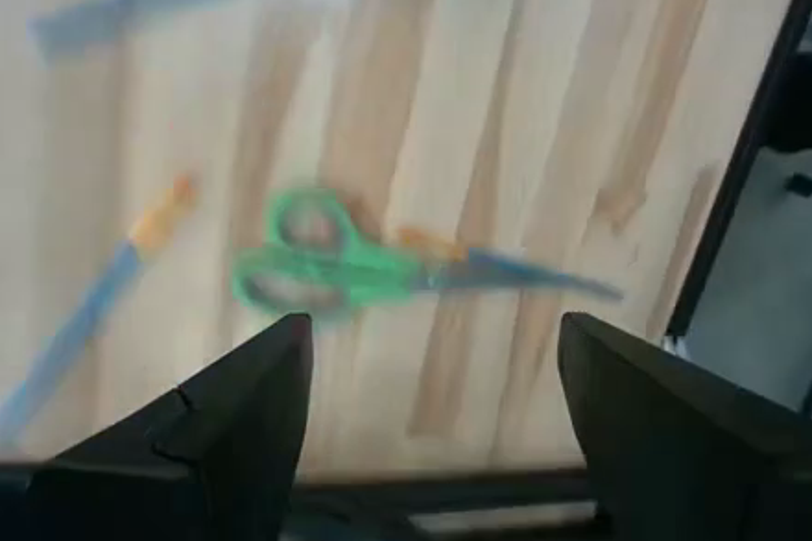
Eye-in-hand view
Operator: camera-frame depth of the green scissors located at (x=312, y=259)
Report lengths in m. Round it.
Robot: roughly 0.32 meters
